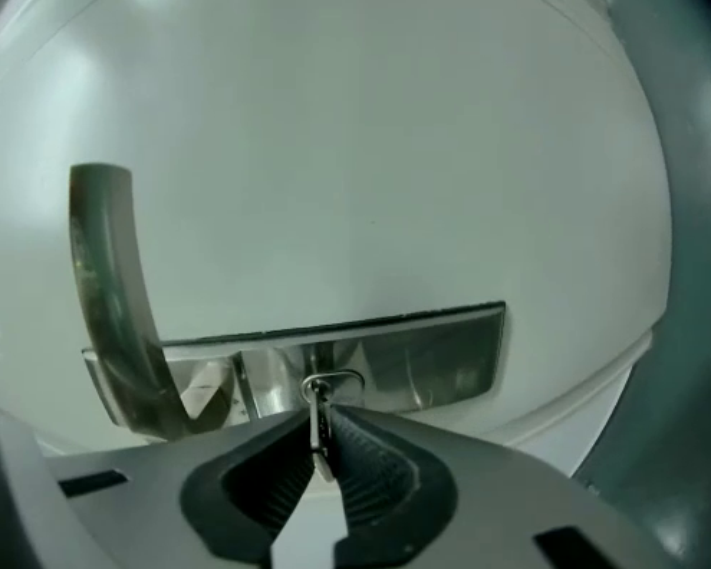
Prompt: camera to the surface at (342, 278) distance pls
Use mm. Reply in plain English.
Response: From where the picture was taken, the surface at (342, 278) is about 130 millimeters away.

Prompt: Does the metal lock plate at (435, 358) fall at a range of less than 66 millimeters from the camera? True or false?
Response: false

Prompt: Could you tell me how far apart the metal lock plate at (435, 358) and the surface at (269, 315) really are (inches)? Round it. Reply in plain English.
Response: distance from the metal lock plate at (435, 358) to the surface at (269, 315) is roughly 5 inches

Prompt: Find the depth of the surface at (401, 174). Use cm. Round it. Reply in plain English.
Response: The z-distance from the camera to the surface at (401, 174) is 13 centimeters.

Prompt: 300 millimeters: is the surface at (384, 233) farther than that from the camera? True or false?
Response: false

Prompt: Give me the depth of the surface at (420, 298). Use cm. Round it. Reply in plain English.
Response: The distance from the camera to the surface at (420, 298) is 14 centimeters.

